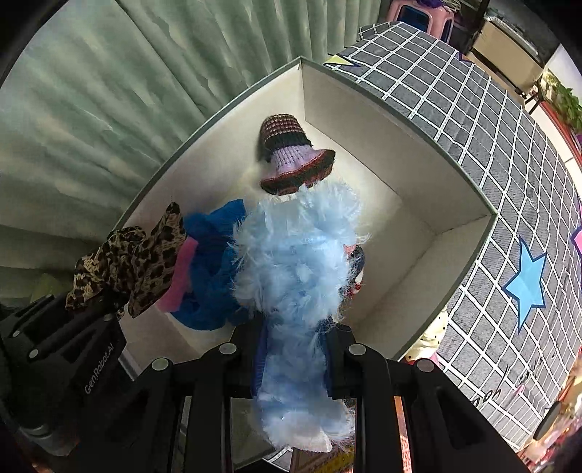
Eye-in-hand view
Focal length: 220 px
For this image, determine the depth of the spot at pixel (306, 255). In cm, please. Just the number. 9.8
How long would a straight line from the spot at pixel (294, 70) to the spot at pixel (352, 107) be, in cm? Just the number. 6.1
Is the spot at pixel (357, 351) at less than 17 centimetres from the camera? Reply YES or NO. YES
